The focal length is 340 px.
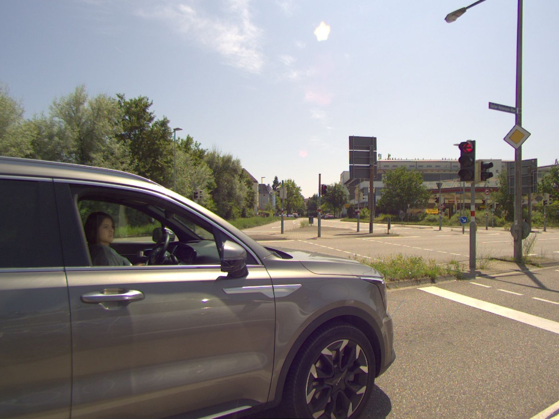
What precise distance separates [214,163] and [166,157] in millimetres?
16276

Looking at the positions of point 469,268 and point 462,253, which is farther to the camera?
point 462,253

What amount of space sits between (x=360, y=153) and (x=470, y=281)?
1839 cm

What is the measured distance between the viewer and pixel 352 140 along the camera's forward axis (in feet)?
81.2

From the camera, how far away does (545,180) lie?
49.9 metres

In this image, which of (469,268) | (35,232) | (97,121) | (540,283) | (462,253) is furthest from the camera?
(97,121)

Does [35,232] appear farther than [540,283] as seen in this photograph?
No

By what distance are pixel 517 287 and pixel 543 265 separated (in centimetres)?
397

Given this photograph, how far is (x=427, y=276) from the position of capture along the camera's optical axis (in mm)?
7561

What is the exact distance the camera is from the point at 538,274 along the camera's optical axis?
832cm

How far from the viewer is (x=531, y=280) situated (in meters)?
7.70

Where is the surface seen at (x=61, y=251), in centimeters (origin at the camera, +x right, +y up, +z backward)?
(-155, -29, -249)

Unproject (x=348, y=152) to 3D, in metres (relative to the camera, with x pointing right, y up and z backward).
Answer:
(4.94, 3.94, -24.63)

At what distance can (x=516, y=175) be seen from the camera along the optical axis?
1301 inches

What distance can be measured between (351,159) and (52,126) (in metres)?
20.4

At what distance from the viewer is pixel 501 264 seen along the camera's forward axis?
9.88 meters

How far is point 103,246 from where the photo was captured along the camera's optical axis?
8.81ft

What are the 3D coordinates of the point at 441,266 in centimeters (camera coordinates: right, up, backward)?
(389, -133, -818)

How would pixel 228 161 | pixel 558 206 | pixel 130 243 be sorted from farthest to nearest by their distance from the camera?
1. pixel 558 206
2. pixel 228 161
3. pixel 130 243

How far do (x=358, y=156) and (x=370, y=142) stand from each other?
130 cm

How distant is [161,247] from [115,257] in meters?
0.42

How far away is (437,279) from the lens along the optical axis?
750cm
